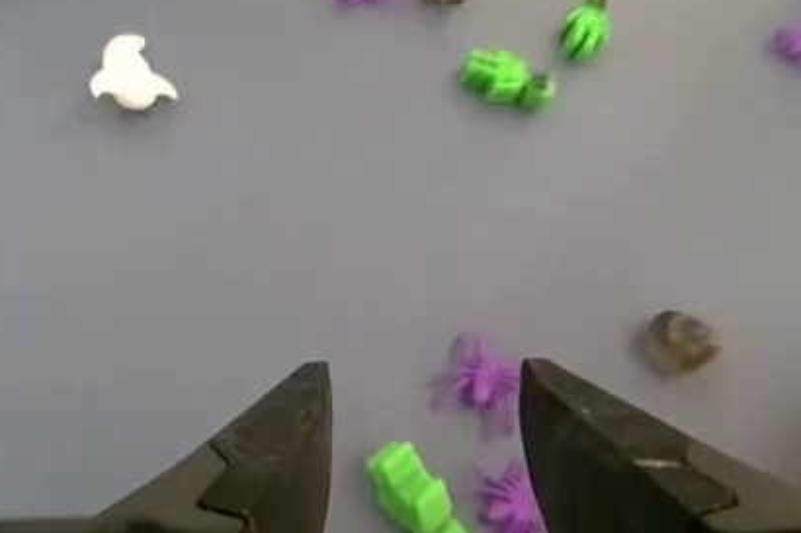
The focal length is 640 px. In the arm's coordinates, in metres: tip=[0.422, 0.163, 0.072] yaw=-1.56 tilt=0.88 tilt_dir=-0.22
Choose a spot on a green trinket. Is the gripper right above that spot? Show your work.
Green trinket: pixel (419, 498)
Where the gripper would land: (328, 479)
Gap right in the image ≈ 0.020 m
Gap up in the image ≈ -0.007 m
Image right, in the arm's axes = (cos(yaw), sin(yaw)) = (cos(-1.56), sin(-1.56)) = (0.011, -1.000)
Image up, in the arm's axes = (-sin(yaw), cos(yaw)) = (1.000, 0.011)
Move = gap right * image right + gap up * image up = 0.020 * (0.011, -1.000) + (-0.007) * (1.000, 0.011) = (-0.007, -0.020) m
New position = tip + move = (0.422, 0.163) + (-0.007, -0.020) = (0.415, 0.143) m
Distance to move = sqrt((-0.007)^2 + (-0.020)^2) = 0.021 m
Lined up (within 0.02 m)? 0.021 >= 0.02, so no
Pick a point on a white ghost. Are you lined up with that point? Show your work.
White ghost: pixel (131, 75)
Where the gripper would land: (328, 479)
Gap right in the image ≈ -0.069 m
Gap up in the image ≈ 0.113 m
Image right, in the arm's axes = (cos(yaw), sin(yaw)) = (cos(-1.56), sin(-1.56)) = (0.011, -1.000)
Image up, in the arm's axes = (-sin(yaw), cos(yaw)) = (1.000, 0.011)
Move = gap right * image right + gap up * image up = -0.069 * (0.011, -1.000) + 0.113 * (1.000, 0.011) = (0.112, 0.070) m
New position = tip + move = (0.422, 0.163) + (0.112, 0.070) = (0.534, 0.233) m
Distance to move = sqrt(0.112^2 + 0.070^2) = 0.132 m
Lined up (within 0.02 m)? 0.132 >= 0.02, so no
